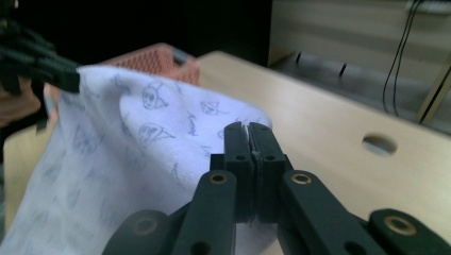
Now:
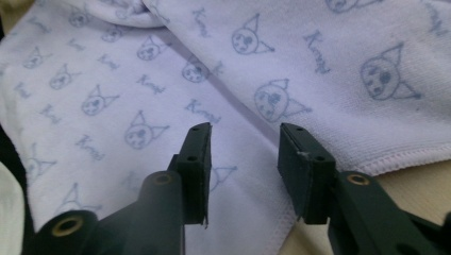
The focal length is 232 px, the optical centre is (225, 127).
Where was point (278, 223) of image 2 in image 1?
out of view
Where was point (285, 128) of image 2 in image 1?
on the gripper
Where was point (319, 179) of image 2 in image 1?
on the gripper
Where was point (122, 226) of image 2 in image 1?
on the gripper
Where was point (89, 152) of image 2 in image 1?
out of view
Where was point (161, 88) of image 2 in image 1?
out of view
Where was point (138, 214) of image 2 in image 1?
on the gripper
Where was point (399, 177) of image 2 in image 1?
out of view
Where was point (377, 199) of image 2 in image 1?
on the gripper
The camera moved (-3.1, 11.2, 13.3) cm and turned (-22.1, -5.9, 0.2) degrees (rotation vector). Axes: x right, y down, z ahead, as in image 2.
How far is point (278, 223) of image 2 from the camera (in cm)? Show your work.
In image 1: out of view, so can't triangulate
Depth: about 9.4 cm
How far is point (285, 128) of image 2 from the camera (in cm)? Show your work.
In image 1: it moves with the camera, so can't triangulate
Depth: about 9.4 cm
